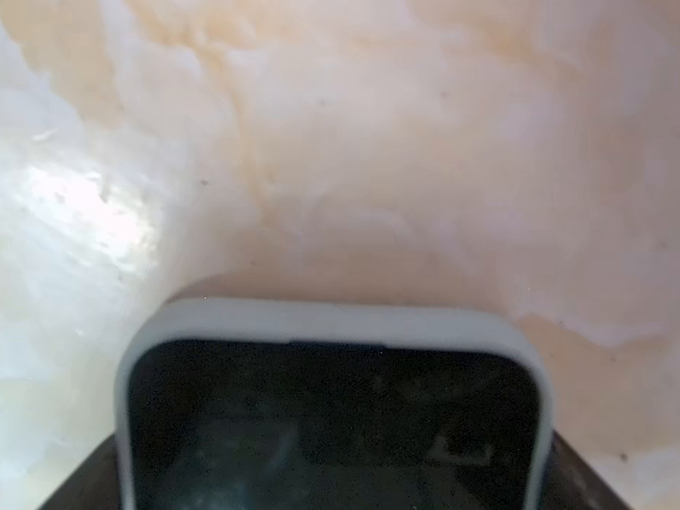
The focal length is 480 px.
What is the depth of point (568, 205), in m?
0.085
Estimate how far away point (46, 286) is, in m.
0.088
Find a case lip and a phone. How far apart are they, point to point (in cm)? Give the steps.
Case lip: at (269, 321), depth: about 7.9 cm
Phone: at (335, 440), depth: about 7.7 cm
Difference in the image plane: about 2.1 cm
Depth difference = 7.9 - 7.7 = 0.2 cm
Total distance = sqrt(difference in the image plane^2 + depth difference^2) = sqrt(2.1^2 + 0.2^2) = 2.1 cm
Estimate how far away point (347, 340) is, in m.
0.074
